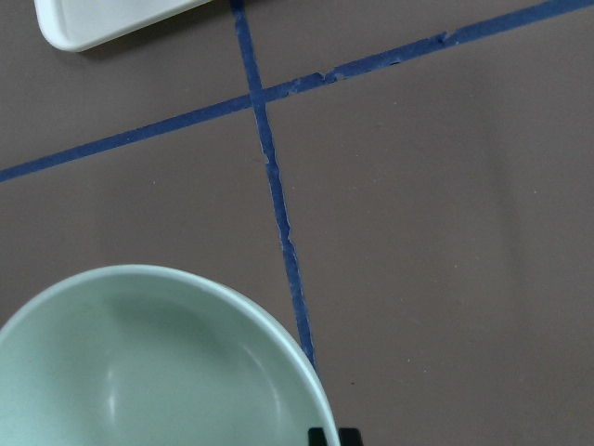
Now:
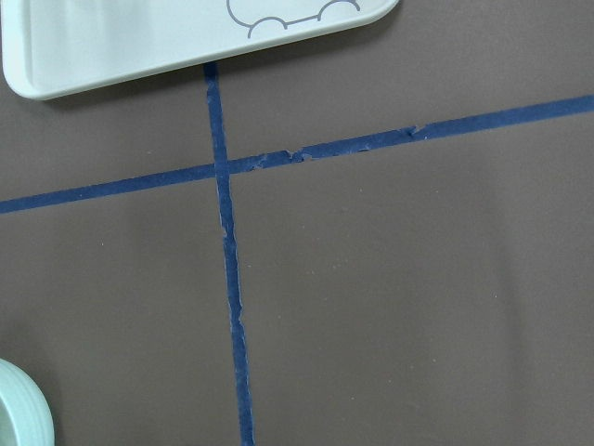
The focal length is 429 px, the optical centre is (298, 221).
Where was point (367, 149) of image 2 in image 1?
[398, 61]
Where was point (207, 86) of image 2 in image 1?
[235, 18]
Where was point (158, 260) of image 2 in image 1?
[207, 192]
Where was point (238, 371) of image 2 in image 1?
[292, 285]
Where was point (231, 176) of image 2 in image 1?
[267, 103]
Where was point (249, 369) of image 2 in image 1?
[302, 282]
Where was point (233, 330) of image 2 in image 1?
[284, 248]
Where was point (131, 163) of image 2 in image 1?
[170, 102]
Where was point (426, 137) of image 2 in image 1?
[457, 42]
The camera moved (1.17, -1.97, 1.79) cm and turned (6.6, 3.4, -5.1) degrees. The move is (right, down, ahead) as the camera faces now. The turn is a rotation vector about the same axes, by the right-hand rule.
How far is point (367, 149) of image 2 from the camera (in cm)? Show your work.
Same point in image 1: (398, 61)
Lens distortion: small
Corrected for the turn = (398, 61) rotated by (-6.6, -3.4, 5.1) degrees = (380, 125)
Parallax in y = 125 − 149 = -24 px
Pixels from centre = 125 − 221 = -96 px
Depth = (focal length × move down − pixels from centre × move ahead) ÷ parallax = (429 × (-1.97) − (-96) × 1.79) ÷ (-24) = (-845.13 − (-171.84)) ÷ (-24) = -673.29 ÷ (-24) = 28.1 cm
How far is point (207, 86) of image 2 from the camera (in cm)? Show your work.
Same point in image 1: (235, 18)
Lens distortion: small
Corrected for the turn = (235, 18) rotated by (-6.6, -3.4, 5.1) degrees = (228, 68)
Parallax in x = 228 − 207 = 21 px
Pixels from centre = 228 − 298 = -70 px
Depth = (focal length × move right − pixels from centre × move ahead) ÷ parallax = (429 × 1.17 − (-70) × 1.79) ÷ 21 = (501.93 − (-125.3)) ÷ 21 = 627.23 ÷ 21 = 29.9 cm
